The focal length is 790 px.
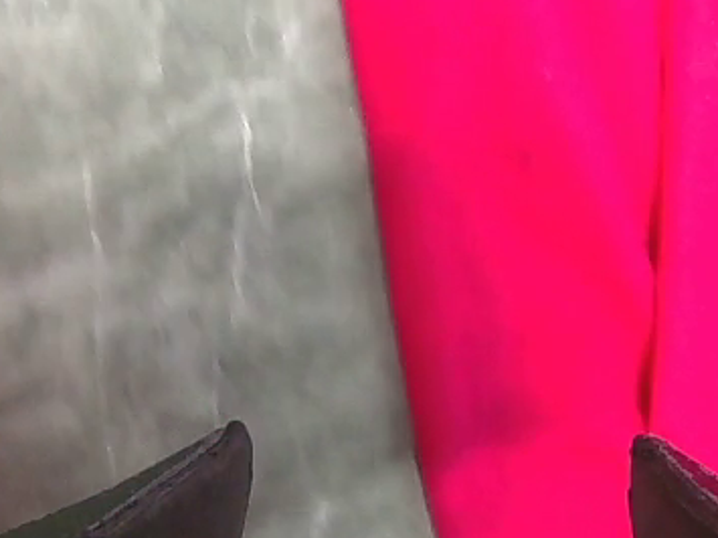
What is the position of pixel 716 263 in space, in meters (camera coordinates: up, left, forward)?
(0.002, -0.108, 0.229)

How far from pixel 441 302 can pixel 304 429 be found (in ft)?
0.149

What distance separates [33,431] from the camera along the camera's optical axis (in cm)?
16.7

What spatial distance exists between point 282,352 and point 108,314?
1.51 inches

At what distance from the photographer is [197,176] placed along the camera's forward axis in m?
0.176

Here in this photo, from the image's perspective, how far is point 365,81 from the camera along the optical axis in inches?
7.33

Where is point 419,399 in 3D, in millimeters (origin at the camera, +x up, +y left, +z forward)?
(-33, -15, 197)

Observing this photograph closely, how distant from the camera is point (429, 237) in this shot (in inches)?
7.62

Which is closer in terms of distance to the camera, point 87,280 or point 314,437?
point 87,280

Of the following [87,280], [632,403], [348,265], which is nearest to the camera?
[87,280]

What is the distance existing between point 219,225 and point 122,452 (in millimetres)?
53

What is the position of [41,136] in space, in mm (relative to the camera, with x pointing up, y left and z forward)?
(25, 60, 163)

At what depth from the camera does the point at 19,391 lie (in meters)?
0.166

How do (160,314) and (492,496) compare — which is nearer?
(160,314)

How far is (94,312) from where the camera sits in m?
0.170

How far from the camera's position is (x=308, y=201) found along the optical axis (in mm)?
186

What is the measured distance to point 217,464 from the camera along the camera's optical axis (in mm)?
132

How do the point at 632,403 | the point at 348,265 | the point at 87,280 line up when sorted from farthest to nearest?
the point at 632,403
the point at 348,265
the point at 87,280

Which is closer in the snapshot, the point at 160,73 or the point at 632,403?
the point at 160,73

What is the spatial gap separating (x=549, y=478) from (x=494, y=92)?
106 mm

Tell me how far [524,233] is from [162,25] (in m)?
0.095

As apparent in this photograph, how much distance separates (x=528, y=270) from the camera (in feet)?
0.665

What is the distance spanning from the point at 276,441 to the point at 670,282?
0.119 metres
